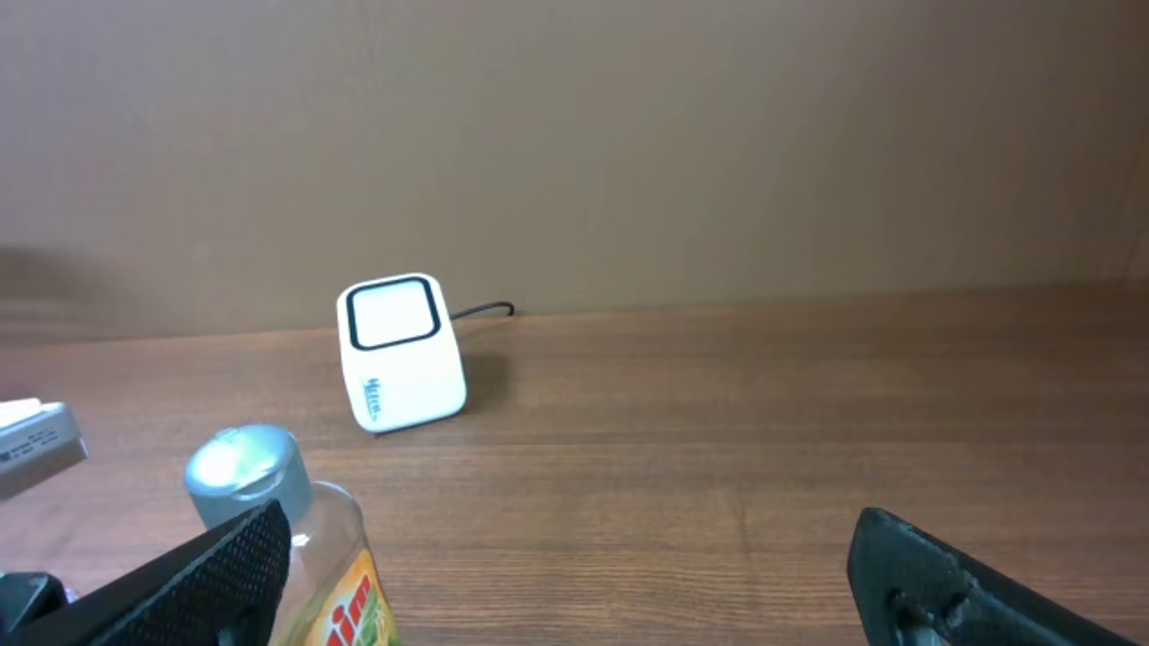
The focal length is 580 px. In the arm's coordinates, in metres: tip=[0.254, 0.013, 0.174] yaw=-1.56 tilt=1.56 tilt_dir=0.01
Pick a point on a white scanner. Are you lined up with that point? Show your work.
White scanner: at (404, 379)
Where the gripper would land if it went straight down: below the picture
Offset right in the picture ≈ -0.141 m
Offset up in the picture ≈ 0.317 m
Picture right, in the arm's axes = (cos(yaw), sin(yaw)) = (cos(-1.56), sin(-1.56)) = (0.011, -1.000)
Picture up, in the arm's axes = (-sin(yaw), cos(yaw)) = (1.000, 0.011)
Move = offset right × picture right + offset up × picture up = -0.141 × (0.011, -1.000) + 0.317 × (1.000, 0.011) = (0.315, 0.144) m
Goal = tip + move = (0.254, 0.013) + (0.315, 0.144) = (0.569, 0.157) m
Length of the move = √(0.315² + 0.144²) = 0.346 m
Lined up (within 0.02 m)? 0.346 ≥ 0.02, so no
